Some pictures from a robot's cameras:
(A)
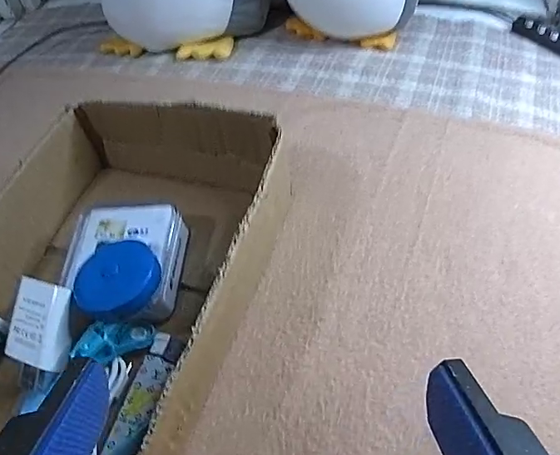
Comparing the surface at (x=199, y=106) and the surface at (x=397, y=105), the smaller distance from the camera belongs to the surface at (x=199, y=106).
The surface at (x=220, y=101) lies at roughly 42.3 centimetres from the camera.
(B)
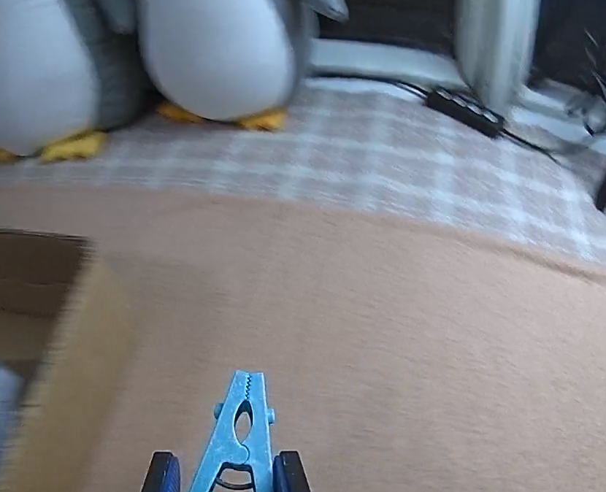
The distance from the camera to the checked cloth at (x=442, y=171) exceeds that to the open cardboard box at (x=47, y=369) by 16.3 centimetres.
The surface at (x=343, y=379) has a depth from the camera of 20.0 centimetres.
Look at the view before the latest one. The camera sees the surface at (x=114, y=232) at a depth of 30.4 centimetres.
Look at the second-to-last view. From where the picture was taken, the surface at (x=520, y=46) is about 41.5 centimetres away.
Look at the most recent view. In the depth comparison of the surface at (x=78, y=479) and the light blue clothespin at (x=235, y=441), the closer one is the light blue clothespin at (x=235, y=441).
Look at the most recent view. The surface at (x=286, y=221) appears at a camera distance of 26.9 centimetres.
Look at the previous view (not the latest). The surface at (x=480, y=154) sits 33.9 centimetres from the camera.
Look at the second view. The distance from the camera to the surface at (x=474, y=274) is 23.7 centimetres.
